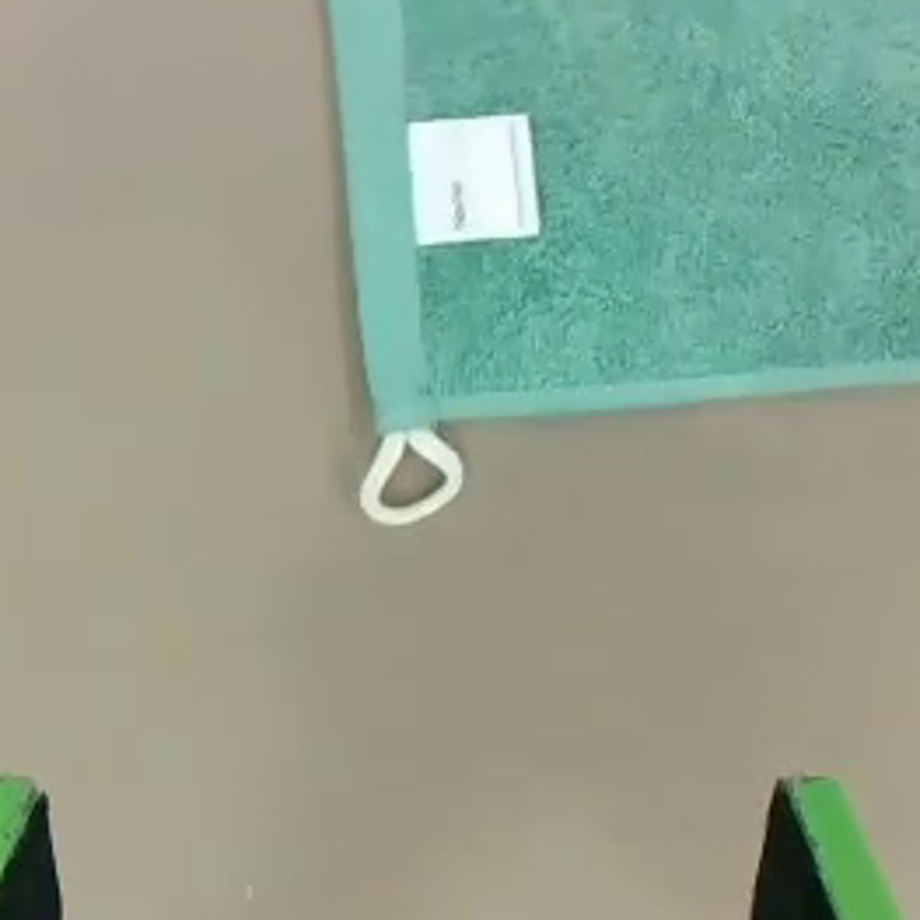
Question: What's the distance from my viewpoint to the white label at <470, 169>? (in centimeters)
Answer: 32.0 centimeters

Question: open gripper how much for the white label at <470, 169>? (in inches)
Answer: 1.2 inches

